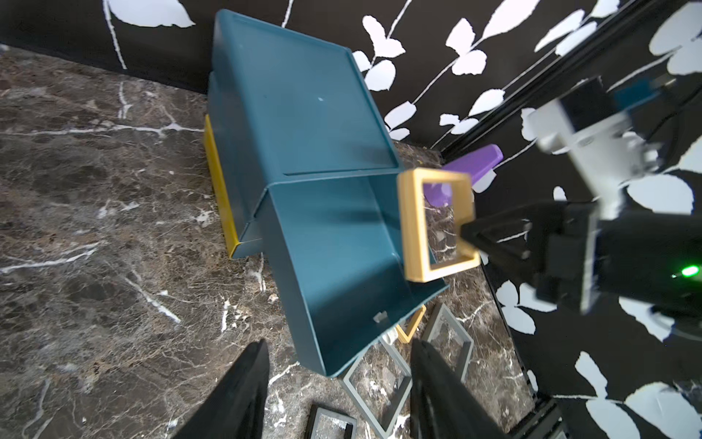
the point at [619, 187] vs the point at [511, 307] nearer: The point at [619, 187].
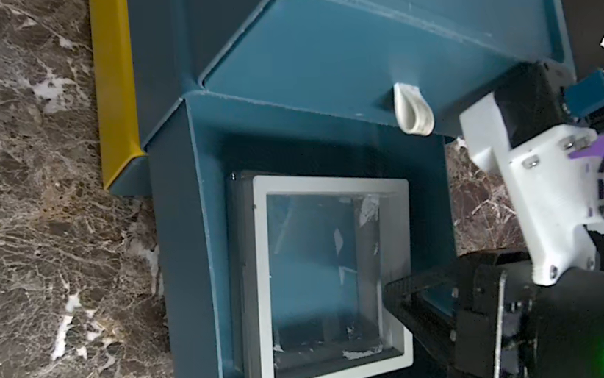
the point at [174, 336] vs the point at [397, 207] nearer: The point at [174, 336].
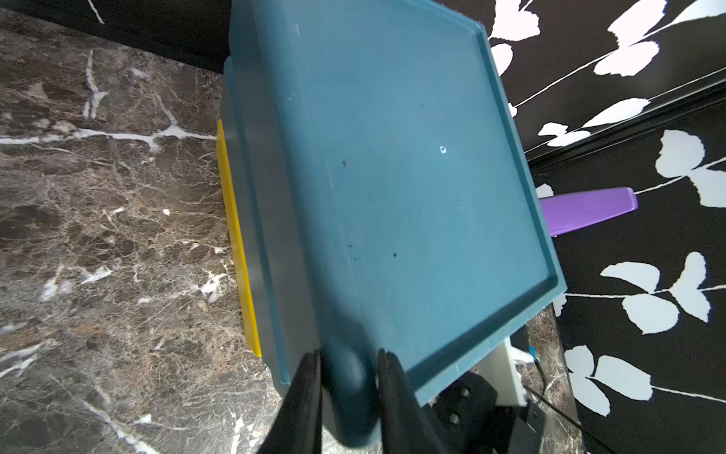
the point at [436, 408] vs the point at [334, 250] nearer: The point at [334, 250].
